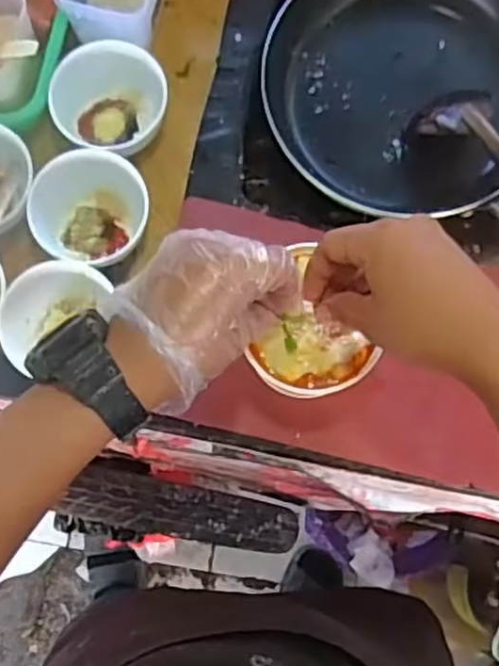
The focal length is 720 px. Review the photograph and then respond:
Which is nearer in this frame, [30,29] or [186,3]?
[30,29]

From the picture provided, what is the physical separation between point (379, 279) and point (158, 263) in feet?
0.436

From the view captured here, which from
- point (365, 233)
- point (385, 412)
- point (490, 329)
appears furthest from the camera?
point (385, 412)

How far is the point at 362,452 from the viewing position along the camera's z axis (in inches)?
22.85

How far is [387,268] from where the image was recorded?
42.4 cm

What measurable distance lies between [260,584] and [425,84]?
3.427 ft

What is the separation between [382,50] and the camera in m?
0.654

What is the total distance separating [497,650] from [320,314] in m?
0.682

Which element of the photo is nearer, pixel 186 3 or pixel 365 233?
pixel 365 233

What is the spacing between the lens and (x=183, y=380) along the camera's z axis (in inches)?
16.32

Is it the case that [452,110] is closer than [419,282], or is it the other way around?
[419,282]

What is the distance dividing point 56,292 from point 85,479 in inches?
17.12

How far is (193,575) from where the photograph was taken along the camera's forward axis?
4.526 feet

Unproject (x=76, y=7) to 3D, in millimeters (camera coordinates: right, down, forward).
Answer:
(-136, -253, 595)

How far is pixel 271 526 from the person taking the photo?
101.7 cm

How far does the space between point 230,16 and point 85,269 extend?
0.273 metres

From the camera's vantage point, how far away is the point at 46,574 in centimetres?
135.3

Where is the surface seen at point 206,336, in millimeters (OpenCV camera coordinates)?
(-25, 3, 423)

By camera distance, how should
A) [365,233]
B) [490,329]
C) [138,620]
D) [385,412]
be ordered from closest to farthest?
1. [490,329]
2. [365,233]
3. [385,412]
4. [138,620]

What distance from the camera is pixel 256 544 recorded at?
3.278ft

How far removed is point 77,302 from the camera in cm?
58.3

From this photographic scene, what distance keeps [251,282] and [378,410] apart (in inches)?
8.07

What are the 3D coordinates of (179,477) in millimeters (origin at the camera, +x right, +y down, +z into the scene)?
(-105, 215, 1049)
